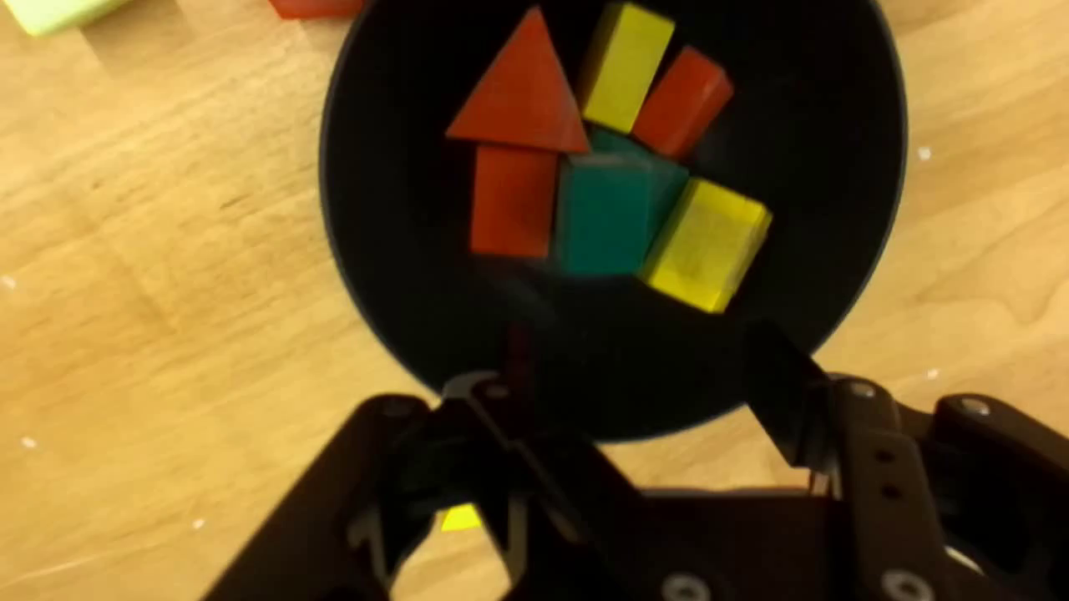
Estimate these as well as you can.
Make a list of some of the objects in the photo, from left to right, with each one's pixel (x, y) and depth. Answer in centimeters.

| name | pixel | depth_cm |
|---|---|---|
| red block | [515, 188] | 19.8 |
| red block | [525, 98] | 18.5 |
| green block | [606, 216] | 18.2 |
| yellow block | [628, 47] | 19.0 |
| green block | [672, 178] | 20.8 |
| red block | [678, 111] | 20.3 |
| yellow block | [701, 257] | 21.0 |
| black bowl | [813, 130] | 20.3 |

